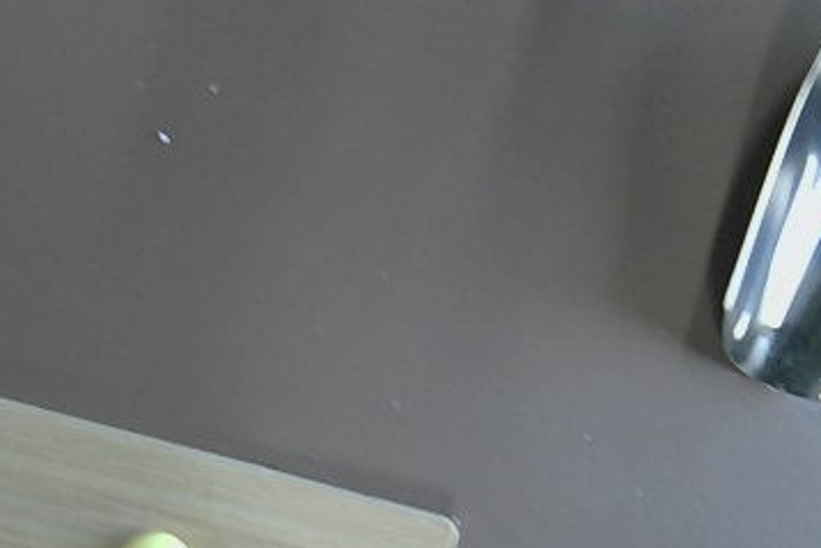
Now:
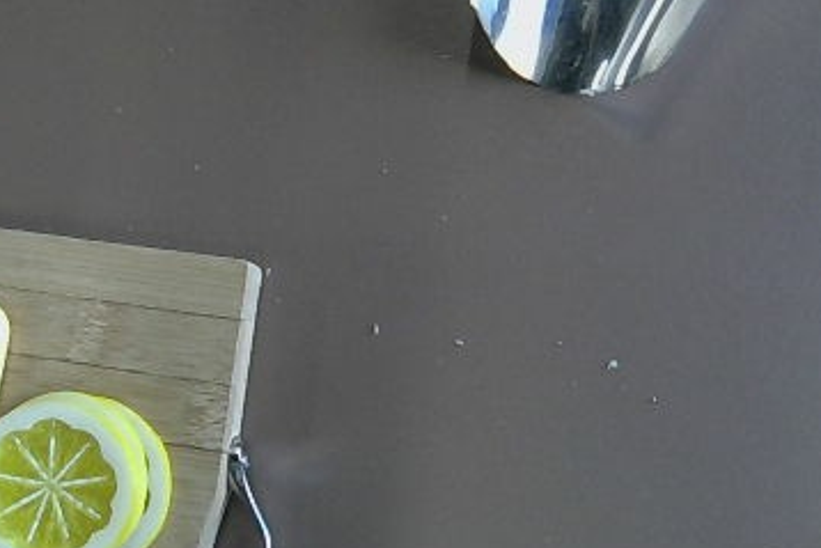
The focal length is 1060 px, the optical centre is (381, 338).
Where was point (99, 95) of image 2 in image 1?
[298, 307]
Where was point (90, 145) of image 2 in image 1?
[281, 360]
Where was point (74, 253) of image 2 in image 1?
[267, 491]
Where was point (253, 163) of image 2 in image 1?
[454, 408]
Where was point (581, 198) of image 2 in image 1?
[771, 493]
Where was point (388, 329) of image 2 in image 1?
out of view
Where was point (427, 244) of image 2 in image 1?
[618, 517]
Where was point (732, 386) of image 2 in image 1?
out of view
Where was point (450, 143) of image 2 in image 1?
[655, 419]
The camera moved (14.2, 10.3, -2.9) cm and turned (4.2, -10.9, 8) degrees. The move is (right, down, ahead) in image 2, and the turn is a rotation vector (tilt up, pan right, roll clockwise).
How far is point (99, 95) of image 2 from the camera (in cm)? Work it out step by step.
Same point in image 1: (298, 307)
Lens distortion: small
Corrected for the turn = (298, 307) rotated by (-4.2, 10.9, -8) degrees = (502, 383)
Parallax in x = 502 - 99 = 403 px
Pixels from centre = 502 - 381 = 121 px
Depth = (focal length · move right - pixels from centre · move ahead) / parallax = (1060 · 14.2 - 121 · (-2.9)) / 403 = (15052 - (-350.9)) / 403 = 15402.9 / 403 = 38.2 cm
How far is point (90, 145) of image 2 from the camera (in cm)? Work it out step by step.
Same point in image 1: (281, 360)
Lens distortion: small
Corrected for the turn = (281, 360) rotated by (-4.2, 10.9, -8) degrees = (492, 438)
Parallax in x = 492 - 90 = 402 px
Pixels from centre = 492 - 381 = 111 px
Depth = (focal length · move right - pixels from centre · move ahead) / parallax = (1060 · 14.2 - 111 · (-2.9)) / 402 = (15052 - (-321.9)) / 402 = 15373.9 / 402 = 38.2 cm
